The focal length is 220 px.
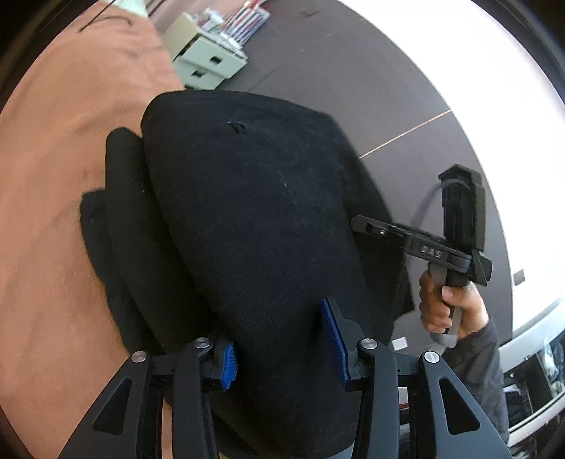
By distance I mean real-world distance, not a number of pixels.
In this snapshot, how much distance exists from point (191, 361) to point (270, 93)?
1069 mm

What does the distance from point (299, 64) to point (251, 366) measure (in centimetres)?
109.1

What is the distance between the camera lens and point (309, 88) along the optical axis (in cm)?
76.9

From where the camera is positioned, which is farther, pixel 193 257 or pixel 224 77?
pixel 224 77

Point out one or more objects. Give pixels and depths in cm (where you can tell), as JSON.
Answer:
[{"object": "dark floor", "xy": [353, 88], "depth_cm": 69.8}, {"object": "pale green drawer chest", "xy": [208, 64], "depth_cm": 68.8}, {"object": "black pants", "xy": [247, 212]}, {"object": "brown bed cover", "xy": [71, 141]}]

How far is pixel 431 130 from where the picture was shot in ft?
2.039

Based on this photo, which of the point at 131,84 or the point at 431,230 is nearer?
the point at 131,84

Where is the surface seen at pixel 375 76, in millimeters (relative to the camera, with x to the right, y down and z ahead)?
(371, -677, 642)

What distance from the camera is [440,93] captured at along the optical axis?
0.545m

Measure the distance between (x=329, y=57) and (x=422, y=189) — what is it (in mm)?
691

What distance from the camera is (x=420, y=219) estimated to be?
0.739 meters

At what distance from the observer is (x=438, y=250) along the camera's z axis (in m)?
0.159

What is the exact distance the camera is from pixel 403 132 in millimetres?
678

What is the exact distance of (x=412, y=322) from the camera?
2.773 feet

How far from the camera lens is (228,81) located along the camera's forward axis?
2.963 ft

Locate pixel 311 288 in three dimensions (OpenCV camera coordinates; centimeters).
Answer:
(1.6, 2.6, 12.6)

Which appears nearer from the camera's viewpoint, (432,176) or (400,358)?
(400,358)

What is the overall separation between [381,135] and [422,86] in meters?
0.310
